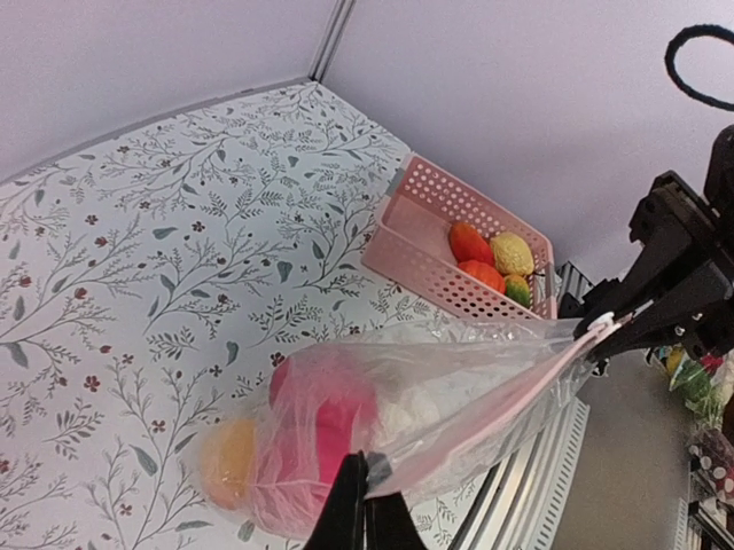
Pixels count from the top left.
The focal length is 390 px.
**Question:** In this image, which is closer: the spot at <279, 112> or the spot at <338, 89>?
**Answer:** The spot at <279, 112>.

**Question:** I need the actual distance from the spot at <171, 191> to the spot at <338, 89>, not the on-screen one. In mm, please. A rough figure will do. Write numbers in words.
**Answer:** Five hundred fifty-nine millimetres.

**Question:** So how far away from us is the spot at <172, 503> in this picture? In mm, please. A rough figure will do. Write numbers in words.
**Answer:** Two hundred seventy-four millimetres.

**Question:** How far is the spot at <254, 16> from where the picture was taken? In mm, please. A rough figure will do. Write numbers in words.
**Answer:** Five hundred eighty-six millimetres.

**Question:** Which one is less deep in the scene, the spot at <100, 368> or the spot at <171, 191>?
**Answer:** The spot at <100, 368>.

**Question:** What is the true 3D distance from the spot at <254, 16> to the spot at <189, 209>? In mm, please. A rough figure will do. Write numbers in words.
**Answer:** Three hundred ninety-three millimetres.

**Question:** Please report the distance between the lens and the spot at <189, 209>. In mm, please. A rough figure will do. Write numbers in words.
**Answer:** Four hundred seventy-seven millimetres.

